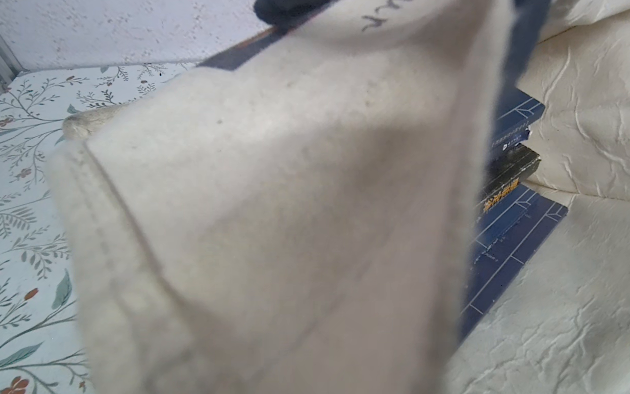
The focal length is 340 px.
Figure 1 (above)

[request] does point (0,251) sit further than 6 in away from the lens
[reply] Yep.
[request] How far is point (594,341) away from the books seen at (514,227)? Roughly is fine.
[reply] 3 in.
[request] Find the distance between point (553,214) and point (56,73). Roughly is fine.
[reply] 24 in.
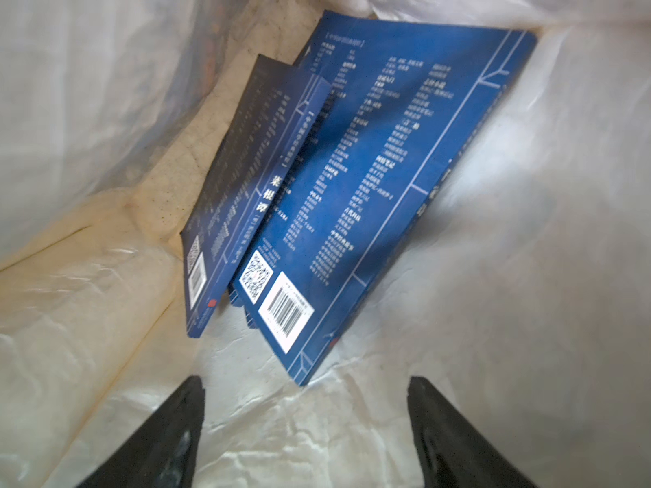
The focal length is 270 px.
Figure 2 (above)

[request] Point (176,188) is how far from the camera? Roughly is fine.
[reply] 10 in.
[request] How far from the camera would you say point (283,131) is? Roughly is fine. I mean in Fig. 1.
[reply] 3 in.
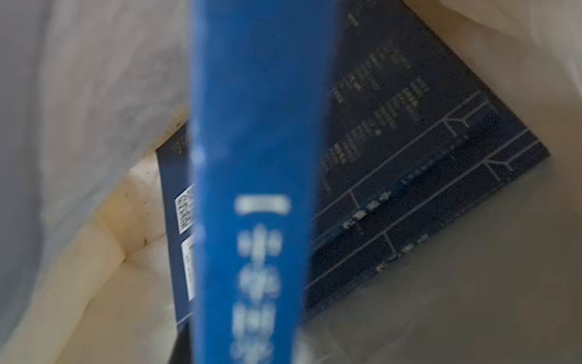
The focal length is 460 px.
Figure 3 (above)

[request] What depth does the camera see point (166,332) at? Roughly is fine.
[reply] 10 in.
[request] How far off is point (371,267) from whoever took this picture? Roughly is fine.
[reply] 8 in.
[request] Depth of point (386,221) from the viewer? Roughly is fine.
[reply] 8 in.
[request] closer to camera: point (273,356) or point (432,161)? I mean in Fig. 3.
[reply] Point (273,356).
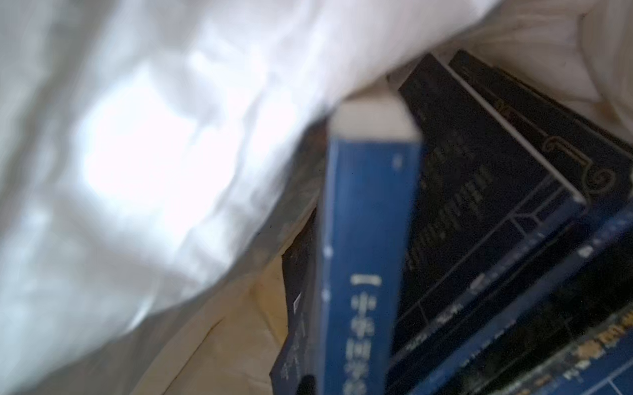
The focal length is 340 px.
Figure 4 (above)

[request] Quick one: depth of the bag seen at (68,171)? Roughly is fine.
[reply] 2 in.
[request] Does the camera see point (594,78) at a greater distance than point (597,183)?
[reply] Yep.
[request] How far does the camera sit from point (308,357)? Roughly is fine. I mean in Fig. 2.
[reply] 6 in.
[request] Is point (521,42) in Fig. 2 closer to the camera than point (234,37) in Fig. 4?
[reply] Nope.
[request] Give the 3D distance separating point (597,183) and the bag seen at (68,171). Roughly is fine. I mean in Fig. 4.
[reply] 5 in.
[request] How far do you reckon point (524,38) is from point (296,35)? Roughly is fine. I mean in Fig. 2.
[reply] 6 in.
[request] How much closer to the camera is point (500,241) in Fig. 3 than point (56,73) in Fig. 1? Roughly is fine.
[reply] 12 in.
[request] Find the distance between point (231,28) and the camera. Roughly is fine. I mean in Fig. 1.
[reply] 20 in.
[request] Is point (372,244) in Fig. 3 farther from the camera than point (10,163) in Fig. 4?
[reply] Yep.
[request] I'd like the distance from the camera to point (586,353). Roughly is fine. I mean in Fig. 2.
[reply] 4 in.
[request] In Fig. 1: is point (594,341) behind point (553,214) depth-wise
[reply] Nope.
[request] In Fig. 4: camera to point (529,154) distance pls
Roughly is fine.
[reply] 4 in.
